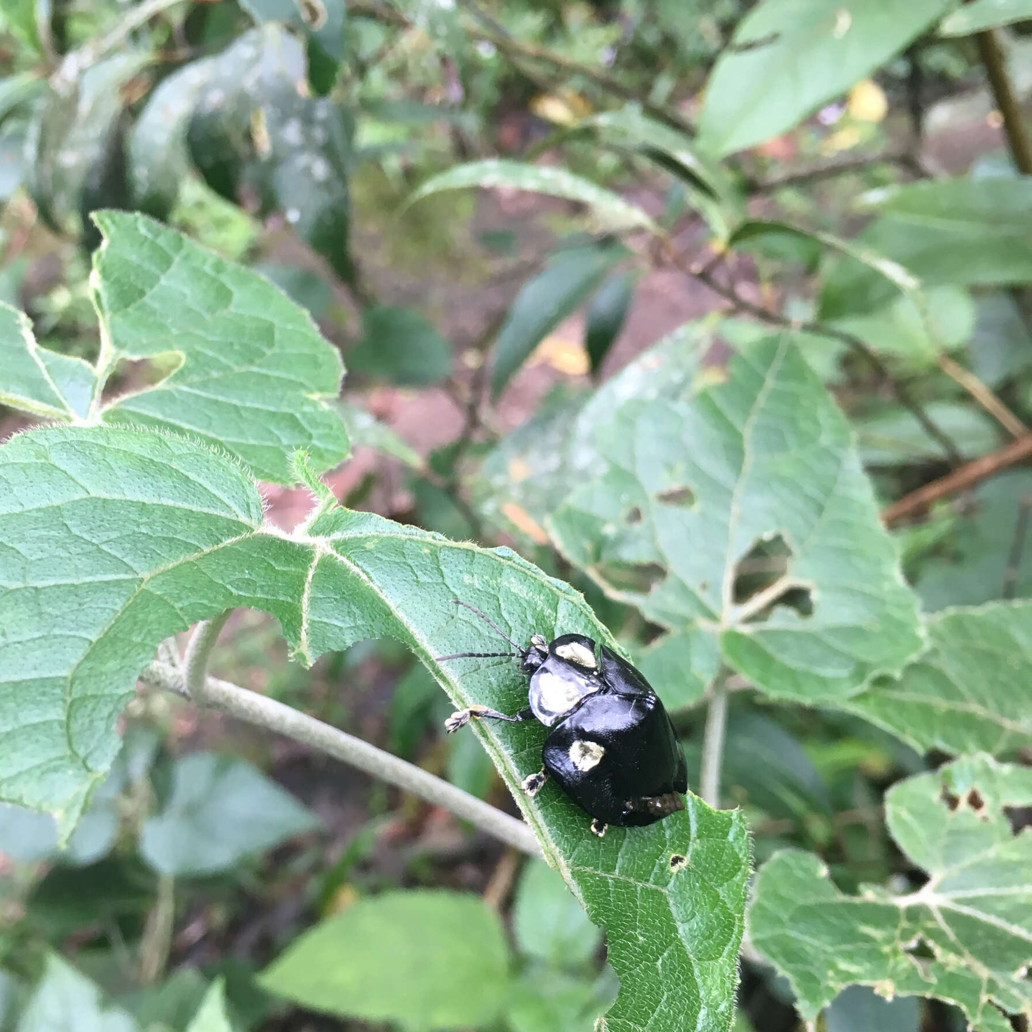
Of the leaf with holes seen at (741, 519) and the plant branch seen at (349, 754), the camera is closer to the plant branch.
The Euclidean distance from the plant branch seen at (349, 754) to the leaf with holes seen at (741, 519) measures 53 millimetres.
